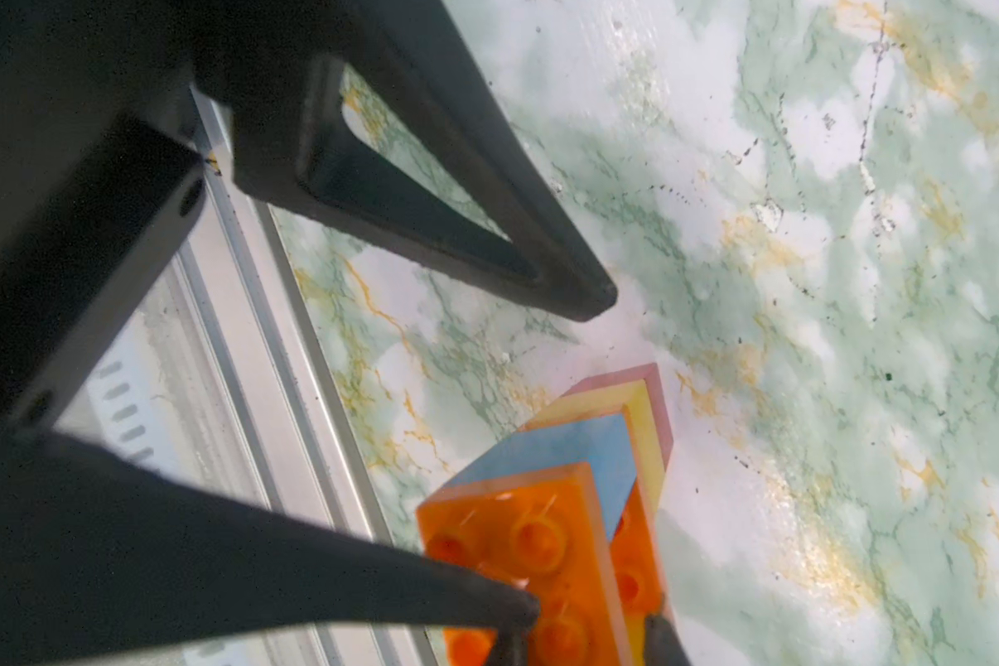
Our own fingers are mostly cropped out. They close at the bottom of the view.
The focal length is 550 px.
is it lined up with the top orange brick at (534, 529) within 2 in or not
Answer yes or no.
Yes
